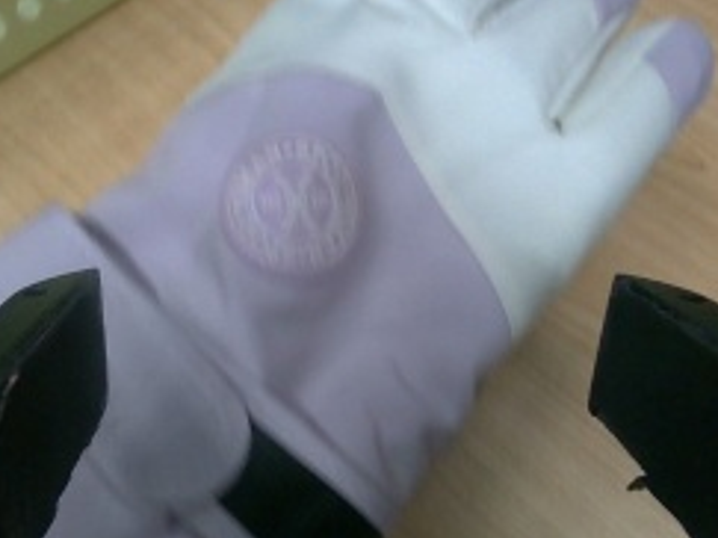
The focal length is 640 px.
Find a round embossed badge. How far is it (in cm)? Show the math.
Pixel: (293, 199)
Endpoints: (223, 205), (359, 205)
Size in the image = 359 − 223 = 136 px
Physical size ≈ 2.7 cm
Depth = focal length × physical size ÷ size in the image = 640 × 2.7 ÷ 136 = 12.7 cm
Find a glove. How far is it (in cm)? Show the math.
Pixel: (388, 178)
Endpoints: (161, 142), (445, 439)
Size in the image = √((445 − 161)² + (439 − 142)²) = 411 px
Physical size ≈ 8.7 cm
Depth = focal length × physical size ÷ size in the image = 640 × 8.7 ÷ 411 = 13.5 cm
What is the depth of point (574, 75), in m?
0.148
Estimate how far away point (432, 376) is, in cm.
12.5
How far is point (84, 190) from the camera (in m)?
0.220
